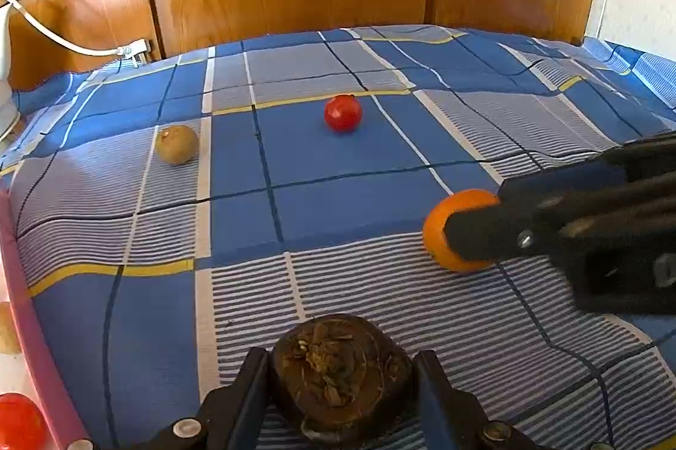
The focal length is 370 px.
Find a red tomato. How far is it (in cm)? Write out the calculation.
Location: (342, 113)
Edges: (323, 114), (362, 114)
Span in the image = 362 − 323 = 39 px
Physical span ≈ 2.6 cm
Depth = focal length × physical span / span in the image = 370 × 2.6 / 39 = 24.7 cm
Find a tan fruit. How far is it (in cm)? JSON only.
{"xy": [176, 144], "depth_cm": 20.0}
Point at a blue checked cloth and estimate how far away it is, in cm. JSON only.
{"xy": [344, 215], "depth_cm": 18.3}
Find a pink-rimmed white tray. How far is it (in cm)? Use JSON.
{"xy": [31, 327], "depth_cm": 11.2}
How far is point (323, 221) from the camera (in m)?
0.18
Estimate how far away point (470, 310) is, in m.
0.14
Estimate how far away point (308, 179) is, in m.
0.20
